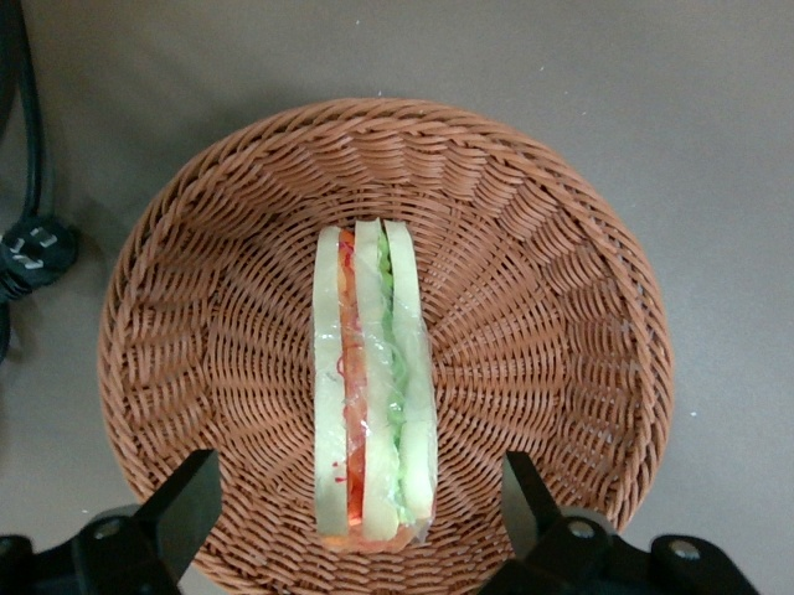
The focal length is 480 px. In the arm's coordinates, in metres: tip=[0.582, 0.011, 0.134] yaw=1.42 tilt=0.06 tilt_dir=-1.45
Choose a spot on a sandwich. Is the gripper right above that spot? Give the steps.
Sandwich: at (374, 377)
Spot straight below the gripper: (373, 425)
Offset right in the image ≈ -0.001 m
Offset up in the image ≈ 0.015 m
Image right, in the arm's axes = (cos(yaw), sin(yaw)) = (cos(1.42), sin(1.42)) = (0.150, 0.989)
Image up, in the arm's axes = (-sin(yaw), cos(yaw)) = (-0.989, 0.150)
Move = offset right · image right + offset up · image up = -0.001 · (0.150, 0.989) + 0.015 · (-0.989, 0.150) = (-0.015, 0.001) m
Goal = tip + move = (0.582, 0.011) + (-0.015, 0.001) = (0.567, 0.012) m
Distance to move = √((-0.015)² + 0.001²) = 0.015 m
Lined up (within 0.02 m)? 0.015 < 0.02, so yes
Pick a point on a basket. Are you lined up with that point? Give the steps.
Basket: at (225, 346)
Spot straight below the gripper: (373, 425)
Offset right in the image ≈ -0.101 m
Offset up in the image ≈ 0.005 m
Image right, in the arm's axes = (cos(yaw), sin(yaw)) = (cos(1.42), sin(1.42)) = (0.150, 0.989)
Image up, in the arm's axes = (-sin(yaw), cos(yaw)) = (-0.989, 0.150)
Move = offset right · image right + offset up · image up = -0.101 · (0.150, 0.989) + 0.005 · (-0.989, 0.150) = (-0.020, -0.099) m
Goal = tip + move = (0.582, 0.011) + (-0.020, -0.099) = (0.562, -0.088) m
Distance to move = √((-0.020)² + (-0.099)²) = 0.101 m
Lined up (within 0.02 m)? 0.101 ≥ 0.02, so no
